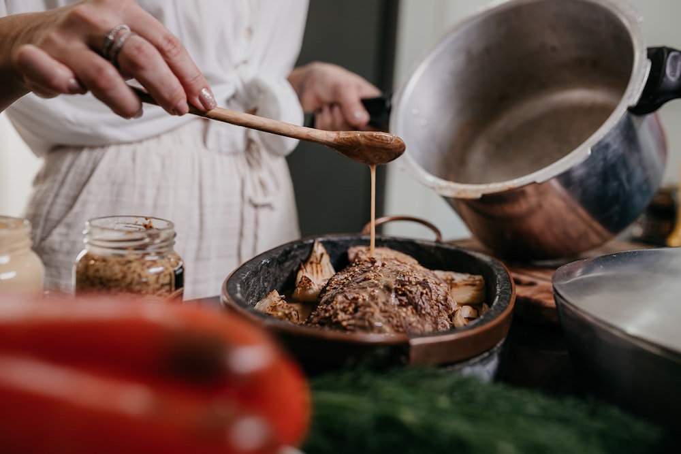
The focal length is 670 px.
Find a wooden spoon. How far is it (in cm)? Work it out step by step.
Location: (333, 140)
Opposite edges: (131, 87), (402, 152)
Apparent size = sqrt((402 - 131)^2 + (152 - 87)^2) = 279 px
Physical size ≈ 18.0 cm
Distance = focal length * physical size / apparent size = 670 * 18.0 / 279 = 43.2 cm
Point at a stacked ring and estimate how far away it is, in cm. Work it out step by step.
Location: (116, 42)
Opposite edges: (106, 58), (126, 24)
Apparent size = sqrt((126 - 106)^2 + (58 - 24)^2) = 39 px
Physical size ≈ 2.1 cm
Distance = focal length * physical size / apparent size = 670 * 2.1 / 39 = 36.1 cm
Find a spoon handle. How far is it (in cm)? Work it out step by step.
Location: (257, 123)
Opposite edges: (132, 88), (334, 139)
Apparent size = sqrt((334 - 132)^2 + (139 - 88)^2) = 208 px
Physical size ≈ 12.6 cm
Distance = focal length * physical size / apparent size = 670 * 12.6 / 208 = 40.6 cm
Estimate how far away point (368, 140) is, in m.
0.434
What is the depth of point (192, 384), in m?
0.216
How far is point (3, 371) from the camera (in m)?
0.216
